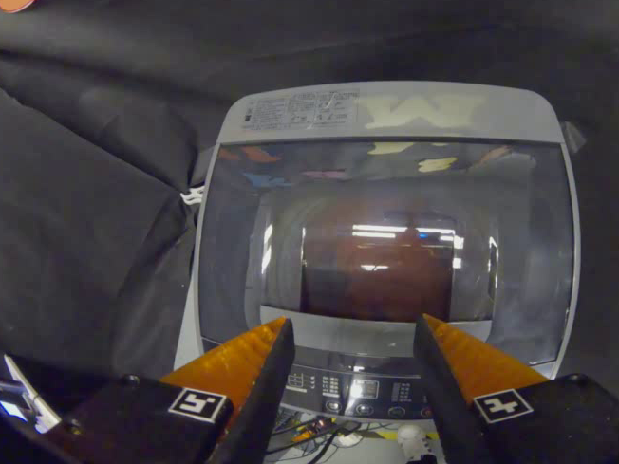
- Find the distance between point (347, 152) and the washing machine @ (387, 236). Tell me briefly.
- My estimate is 9.5 centimetres.
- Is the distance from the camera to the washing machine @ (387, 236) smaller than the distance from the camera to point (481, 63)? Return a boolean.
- True
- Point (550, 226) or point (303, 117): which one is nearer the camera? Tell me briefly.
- Point (550, 226) is in front.
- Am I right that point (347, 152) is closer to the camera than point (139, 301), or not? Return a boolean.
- True
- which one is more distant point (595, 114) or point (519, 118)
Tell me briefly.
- Point (595, 114), it's more distant.
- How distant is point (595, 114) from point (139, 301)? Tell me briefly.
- About 182.4 centimetres apart.
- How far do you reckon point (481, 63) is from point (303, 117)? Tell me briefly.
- They're about 58.2 centimetres apart.
